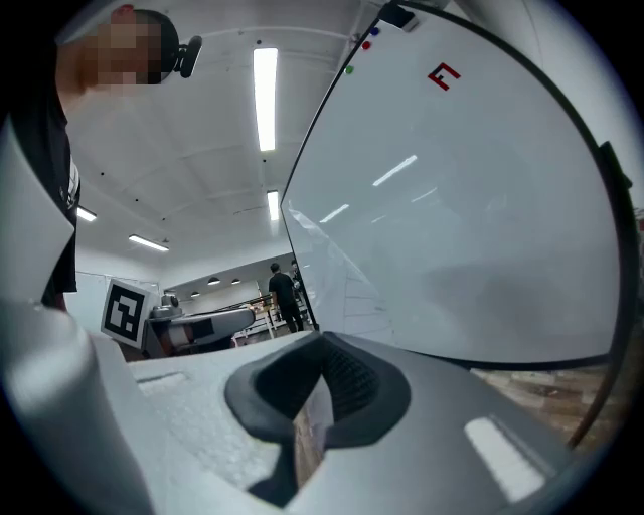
**Question:** How far is the paper located at (338, 271) from where the picture was taken? Tell me briefly.
**Answer:** Roughly 60.2 cm from the viewpoint.

**Question:** Give me the depth of the point at (309, 295). Answer in a sentence.
**Answer:** I'd estimate 94.8 cm.

**Question:** From this vantage point, how far off is the point at (430, 341)? Answer in a sentence.
**Answer:** I'd say 30.4 cm.

**Question:** Looking at this photo, what's the depth of the point at (371, 235)? Answer in a sentence.
**Answer:** That's 41.3 cm.

**Question:** For the point at (183, 247) and the point at (439, 159), whose distance to the camera is larger? Answer in a sentence.
**Answer:** I think the point at (183, 247).

